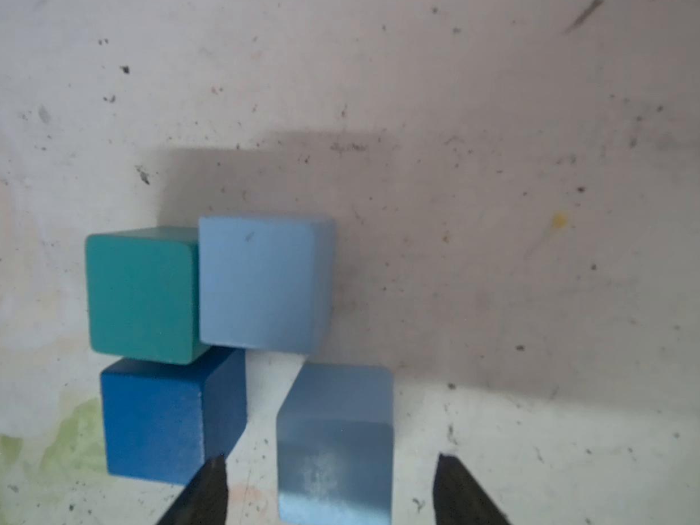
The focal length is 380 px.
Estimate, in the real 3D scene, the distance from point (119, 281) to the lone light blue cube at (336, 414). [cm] 6.3 centimeters
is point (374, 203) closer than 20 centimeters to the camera Yes
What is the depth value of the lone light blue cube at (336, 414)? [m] 0.095 meters
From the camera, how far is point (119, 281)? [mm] 94 millimeters
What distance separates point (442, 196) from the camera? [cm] 11.2 centimeters
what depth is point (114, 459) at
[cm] 10.3 centimeters
